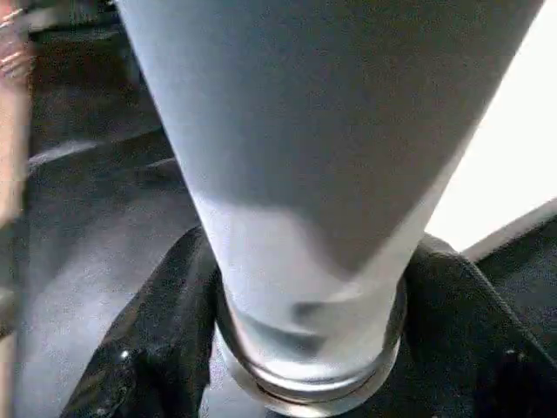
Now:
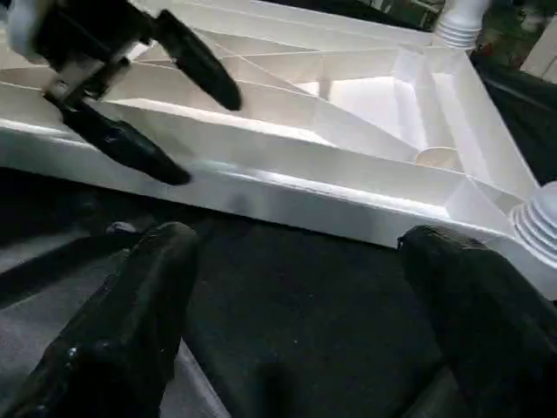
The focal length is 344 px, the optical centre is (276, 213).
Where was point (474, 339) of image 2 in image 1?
on the gripper
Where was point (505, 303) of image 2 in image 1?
on the gripper
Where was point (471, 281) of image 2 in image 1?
on the gripper
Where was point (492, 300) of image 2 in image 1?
on the gripper
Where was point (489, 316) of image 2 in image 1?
on the gripper
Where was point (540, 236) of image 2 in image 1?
out of view
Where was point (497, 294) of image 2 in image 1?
on the gripper
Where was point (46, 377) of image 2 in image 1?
on the gripper
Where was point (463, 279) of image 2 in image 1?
on the gripper
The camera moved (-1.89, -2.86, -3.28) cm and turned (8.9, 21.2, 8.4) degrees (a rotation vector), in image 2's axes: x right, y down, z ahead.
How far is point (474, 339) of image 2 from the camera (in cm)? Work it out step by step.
Match in image 1: it moves with the camera, so can't triangulate
Estimated depth ≈ 6.7 cm
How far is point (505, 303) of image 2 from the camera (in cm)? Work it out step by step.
Match in image 1: it moves with the camera, so can't triangulate
Estimated depth ≈ 6.2 cm
